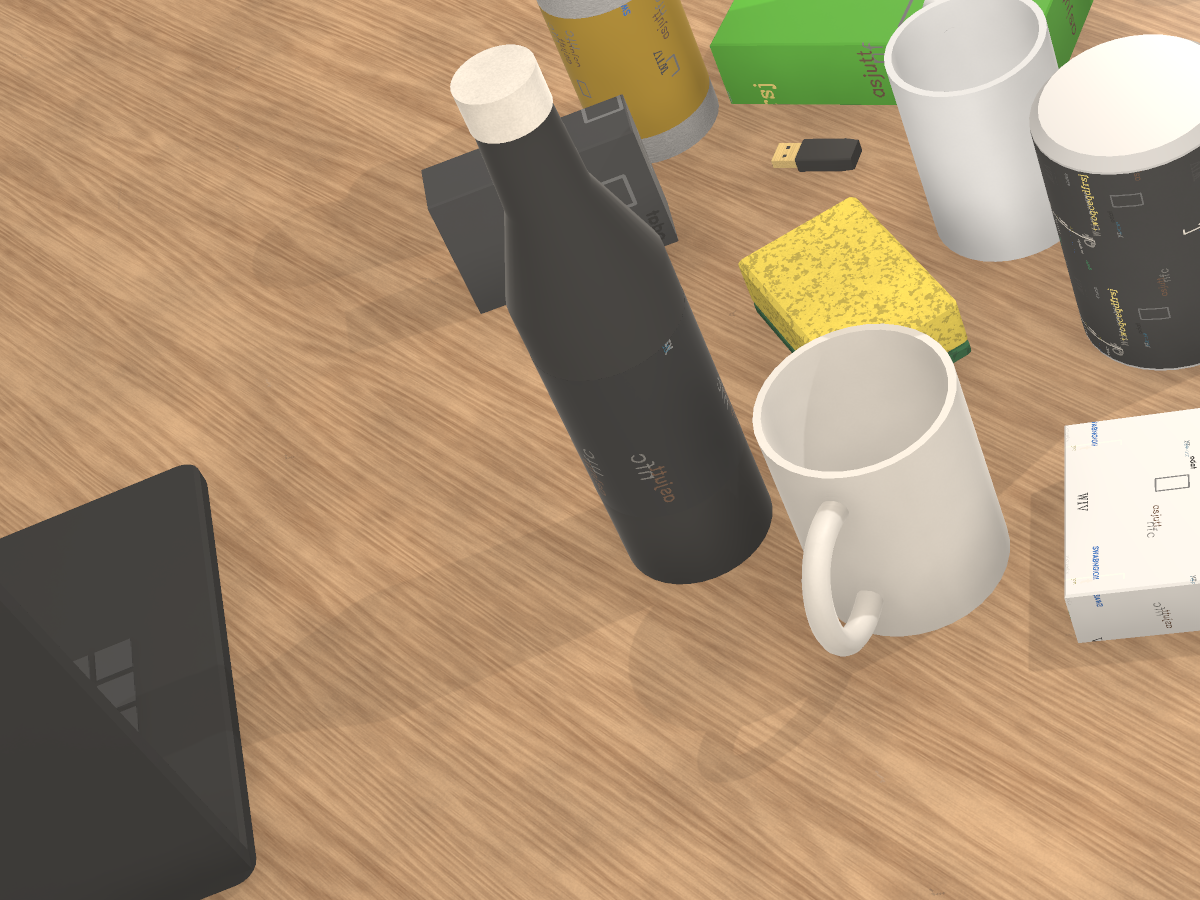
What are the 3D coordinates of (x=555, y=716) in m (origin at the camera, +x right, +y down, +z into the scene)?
(-0.017, 0.100, 0.926)

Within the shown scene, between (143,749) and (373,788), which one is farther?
(373,788)

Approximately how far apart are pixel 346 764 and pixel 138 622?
0.424ft

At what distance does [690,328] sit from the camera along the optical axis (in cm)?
88.6

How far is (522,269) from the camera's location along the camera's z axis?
85.2 centimetres

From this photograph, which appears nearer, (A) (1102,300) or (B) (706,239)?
(A) (1102,300)

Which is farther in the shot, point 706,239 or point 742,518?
point 706,239

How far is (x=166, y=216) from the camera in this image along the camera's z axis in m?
1.232

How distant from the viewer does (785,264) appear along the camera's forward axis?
3.314 feet

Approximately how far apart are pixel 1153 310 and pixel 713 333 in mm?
202

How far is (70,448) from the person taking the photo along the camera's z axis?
113.2 centimetres

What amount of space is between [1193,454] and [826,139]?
0.919 ft

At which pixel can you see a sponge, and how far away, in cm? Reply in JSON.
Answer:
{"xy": [848, 282], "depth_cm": 99.0}

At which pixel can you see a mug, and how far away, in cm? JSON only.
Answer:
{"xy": [976, 124], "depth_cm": 96.2}

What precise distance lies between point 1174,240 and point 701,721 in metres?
0.244

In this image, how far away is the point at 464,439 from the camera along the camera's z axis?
1048 mm

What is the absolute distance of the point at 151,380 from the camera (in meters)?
1.146

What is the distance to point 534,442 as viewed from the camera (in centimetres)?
103.2

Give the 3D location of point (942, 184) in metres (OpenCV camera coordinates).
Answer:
(0.138, -0.107, 0.995)
